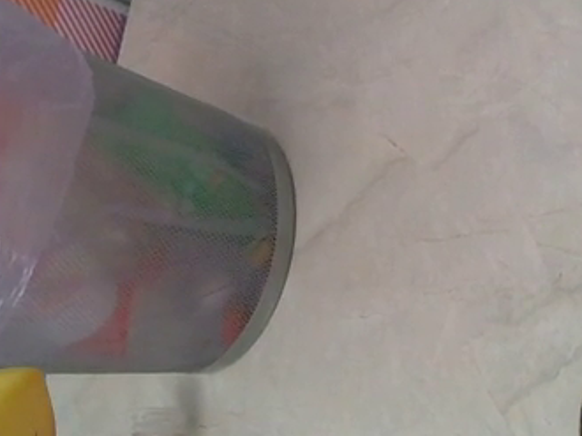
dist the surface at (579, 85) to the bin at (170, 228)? 26.2 centimeters
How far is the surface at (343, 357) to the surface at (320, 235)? 8.9 centimeters
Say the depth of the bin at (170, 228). 45.5 centimeters
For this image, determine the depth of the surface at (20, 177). 35.9 centimeters
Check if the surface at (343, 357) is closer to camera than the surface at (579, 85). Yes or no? no
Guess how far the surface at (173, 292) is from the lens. 46.9 centimeters
